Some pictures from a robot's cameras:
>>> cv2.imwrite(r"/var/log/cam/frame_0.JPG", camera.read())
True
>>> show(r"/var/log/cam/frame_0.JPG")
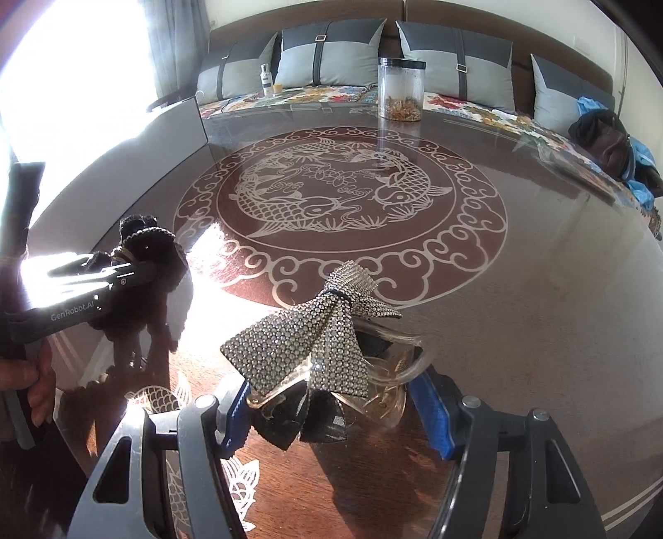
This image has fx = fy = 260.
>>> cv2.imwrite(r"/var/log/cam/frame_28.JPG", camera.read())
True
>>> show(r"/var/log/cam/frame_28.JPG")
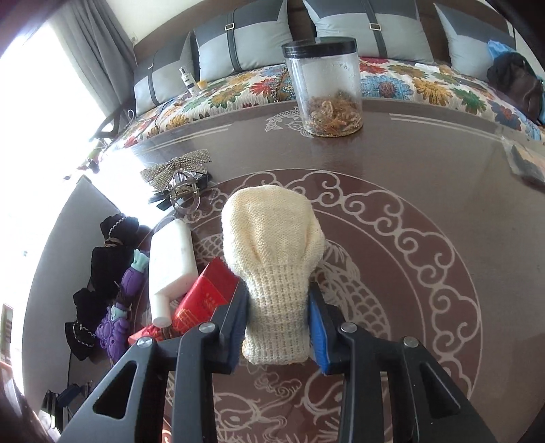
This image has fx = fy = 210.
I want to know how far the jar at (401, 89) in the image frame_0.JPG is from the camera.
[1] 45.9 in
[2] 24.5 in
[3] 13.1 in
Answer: 3
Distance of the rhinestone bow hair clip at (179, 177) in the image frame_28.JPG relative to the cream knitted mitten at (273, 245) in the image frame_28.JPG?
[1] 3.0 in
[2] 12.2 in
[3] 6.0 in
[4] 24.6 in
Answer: 3
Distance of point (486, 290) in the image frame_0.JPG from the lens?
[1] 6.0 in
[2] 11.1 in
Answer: 1
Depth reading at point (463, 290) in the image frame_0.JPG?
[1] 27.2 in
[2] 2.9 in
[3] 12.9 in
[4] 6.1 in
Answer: 4
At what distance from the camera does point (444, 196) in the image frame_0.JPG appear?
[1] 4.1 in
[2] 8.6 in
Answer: 2
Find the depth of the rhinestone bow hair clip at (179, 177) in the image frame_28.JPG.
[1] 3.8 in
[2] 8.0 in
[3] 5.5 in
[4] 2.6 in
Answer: 2
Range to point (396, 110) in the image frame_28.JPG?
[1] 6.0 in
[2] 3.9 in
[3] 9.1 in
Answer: 3
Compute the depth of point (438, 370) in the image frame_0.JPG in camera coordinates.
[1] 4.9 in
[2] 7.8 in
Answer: 1
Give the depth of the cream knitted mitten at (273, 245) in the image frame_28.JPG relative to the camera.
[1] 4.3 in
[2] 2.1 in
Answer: 1
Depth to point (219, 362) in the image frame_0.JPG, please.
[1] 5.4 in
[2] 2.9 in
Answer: 1
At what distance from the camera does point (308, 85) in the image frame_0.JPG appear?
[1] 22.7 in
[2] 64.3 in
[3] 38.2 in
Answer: 3
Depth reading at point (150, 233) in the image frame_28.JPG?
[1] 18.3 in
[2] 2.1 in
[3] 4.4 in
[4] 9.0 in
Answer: 4
